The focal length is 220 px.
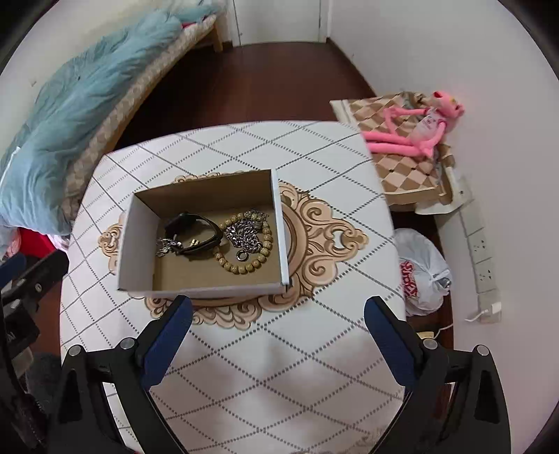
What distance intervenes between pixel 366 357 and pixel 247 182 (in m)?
0.243

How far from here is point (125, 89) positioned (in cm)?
47.2

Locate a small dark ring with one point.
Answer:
[242, 257]

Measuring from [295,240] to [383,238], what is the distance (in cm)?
11.7

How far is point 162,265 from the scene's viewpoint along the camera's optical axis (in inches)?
10.06

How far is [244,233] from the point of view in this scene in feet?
0.859

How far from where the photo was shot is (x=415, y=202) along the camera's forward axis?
1.752 feet

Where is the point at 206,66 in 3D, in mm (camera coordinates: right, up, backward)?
(-606, 1458, -1324)

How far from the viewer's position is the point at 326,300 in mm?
235

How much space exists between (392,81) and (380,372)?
3.809 ft

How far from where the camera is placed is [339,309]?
0.754 ft

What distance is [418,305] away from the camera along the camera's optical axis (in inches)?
19.86

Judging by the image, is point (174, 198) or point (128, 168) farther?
point (128, 168)

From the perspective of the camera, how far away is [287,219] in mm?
273

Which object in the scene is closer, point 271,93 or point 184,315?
point 184,315

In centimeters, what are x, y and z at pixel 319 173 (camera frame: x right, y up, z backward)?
(5.9, 9.2, -29.8)

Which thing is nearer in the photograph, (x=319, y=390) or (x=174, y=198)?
(x=319, y=390)

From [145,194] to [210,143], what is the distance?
0.525ft
